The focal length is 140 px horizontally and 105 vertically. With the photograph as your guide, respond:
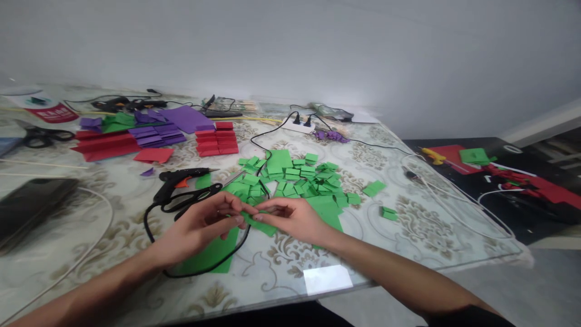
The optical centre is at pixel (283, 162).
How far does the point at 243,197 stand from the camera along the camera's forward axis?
32.2 centimetres

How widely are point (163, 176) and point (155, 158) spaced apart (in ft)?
0.274

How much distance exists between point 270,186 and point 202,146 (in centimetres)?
23.5

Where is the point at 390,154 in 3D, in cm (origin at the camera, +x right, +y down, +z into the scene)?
(41.8, -4.3, 56.2)

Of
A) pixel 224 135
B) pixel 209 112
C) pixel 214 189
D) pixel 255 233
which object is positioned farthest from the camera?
pixel 209 112

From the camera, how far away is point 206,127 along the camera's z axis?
0.449m

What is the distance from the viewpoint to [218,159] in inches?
16.23

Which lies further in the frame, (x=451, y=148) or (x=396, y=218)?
(x=451, y=148)

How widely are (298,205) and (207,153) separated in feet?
1.033

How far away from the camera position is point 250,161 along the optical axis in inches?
15.86

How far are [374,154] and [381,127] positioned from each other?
282 mm

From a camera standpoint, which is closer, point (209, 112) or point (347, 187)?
point (347, 187)

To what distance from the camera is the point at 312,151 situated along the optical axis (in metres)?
0.502

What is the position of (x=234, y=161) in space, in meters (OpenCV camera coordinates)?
(-0.140, -0.005, 0.414)

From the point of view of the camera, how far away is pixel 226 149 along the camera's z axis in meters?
0.421

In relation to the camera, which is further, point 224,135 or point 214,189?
point 224,135

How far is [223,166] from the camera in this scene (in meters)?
0.397

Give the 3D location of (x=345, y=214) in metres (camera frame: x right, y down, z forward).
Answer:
(0.149, 0.166, 0.349)

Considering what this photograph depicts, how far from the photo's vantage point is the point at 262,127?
1.845 ft

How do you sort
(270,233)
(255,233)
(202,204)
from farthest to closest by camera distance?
1. (255,233)
2. (270,233)
3. (202,204)

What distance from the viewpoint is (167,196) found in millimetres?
298

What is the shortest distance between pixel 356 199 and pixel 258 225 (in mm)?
265

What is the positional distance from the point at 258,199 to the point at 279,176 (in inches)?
3.84
